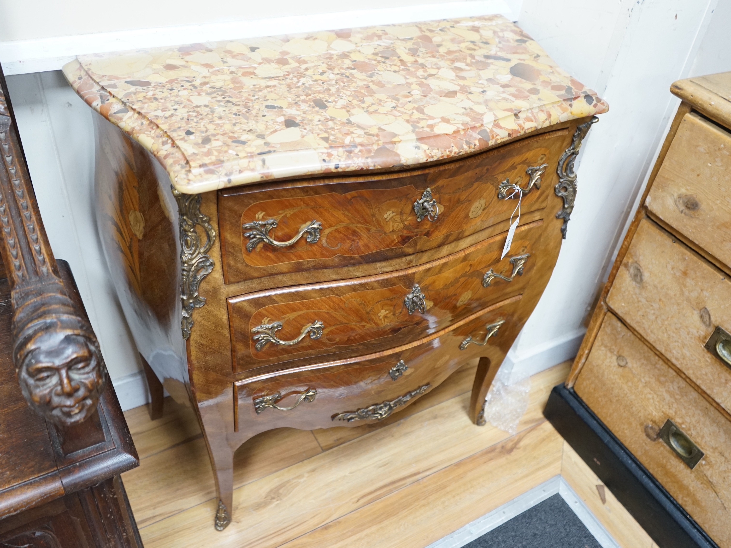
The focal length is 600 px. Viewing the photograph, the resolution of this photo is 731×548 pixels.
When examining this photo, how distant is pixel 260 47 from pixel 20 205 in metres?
0.47

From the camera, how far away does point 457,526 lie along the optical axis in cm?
129

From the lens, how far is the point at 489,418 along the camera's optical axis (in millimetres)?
1495

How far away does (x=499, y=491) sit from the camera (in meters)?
1.36

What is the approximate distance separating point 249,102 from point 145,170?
16 centimetres

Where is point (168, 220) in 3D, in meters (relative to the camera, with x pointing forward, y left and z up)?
(0.77, 0.25, 0.07)

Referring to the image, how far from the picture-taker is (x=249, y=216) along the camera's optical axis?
74 centimetres

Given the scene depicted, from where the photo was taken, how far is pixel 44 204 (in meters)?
1.06

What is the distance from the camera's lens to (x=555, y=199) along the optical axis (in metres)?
1.00

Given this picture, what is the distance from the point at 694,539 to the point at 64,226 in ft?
4.43

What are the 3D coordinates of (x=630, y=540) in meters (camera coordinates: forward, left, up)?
(1.30, -0.57, -0.58)

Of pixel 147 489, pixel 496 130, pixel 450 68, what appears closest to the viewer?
pixel 496 130

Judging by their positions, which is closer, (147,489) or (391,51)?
(391,51)

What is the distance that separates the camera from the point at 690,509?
1.21 metres

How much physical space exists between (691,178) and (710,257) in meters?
0.14

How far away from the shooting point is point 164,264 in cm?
83

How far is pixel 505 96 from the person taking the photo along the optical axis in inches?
34.5

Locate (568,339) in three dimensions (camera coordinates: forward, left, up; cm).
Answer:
(161, -55, -18)

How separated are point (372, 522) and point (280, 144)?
2.89ft

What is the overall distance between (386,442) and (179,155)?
94 centimetres

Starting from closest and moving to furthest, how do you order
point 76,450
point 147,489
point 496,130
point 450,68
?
point 76,450
point 496,130
point 450,68
point 147,489

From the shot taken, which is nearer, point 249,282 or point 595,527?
point 249,282

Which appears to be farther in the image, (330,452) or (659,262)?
(330,452)
